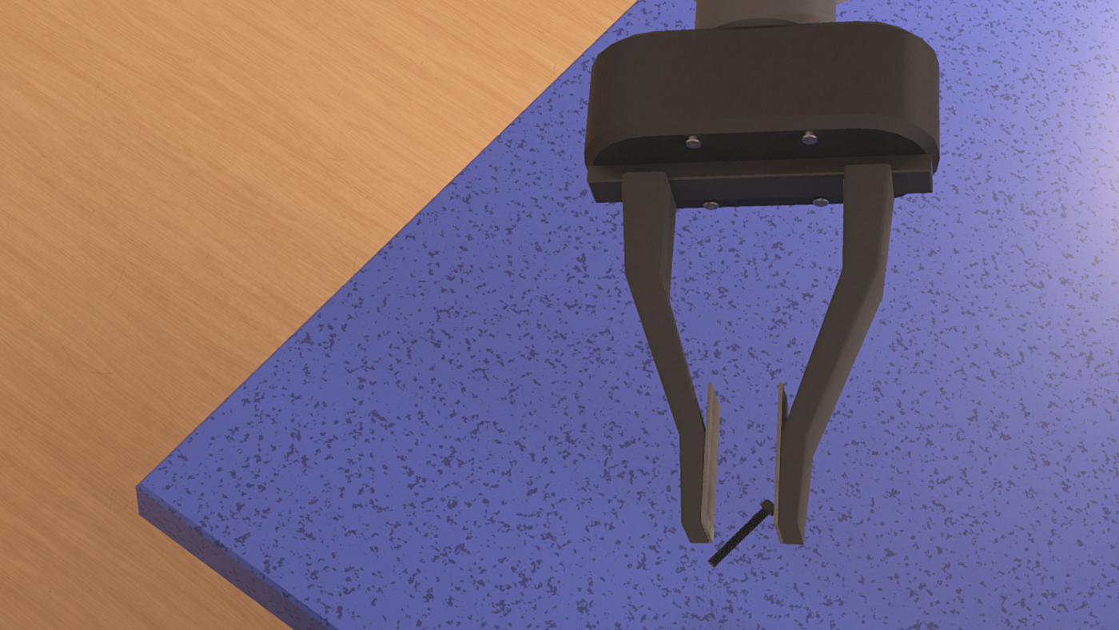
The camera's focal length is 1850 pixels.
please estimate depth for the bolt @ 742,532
Depth: 20.0 inches.
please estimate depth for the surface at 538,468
Depth: 33.4 inches.
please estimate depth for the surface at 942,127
Depth: 39.5 inches.
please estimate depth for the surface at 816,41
Depth: 21.4 inches.
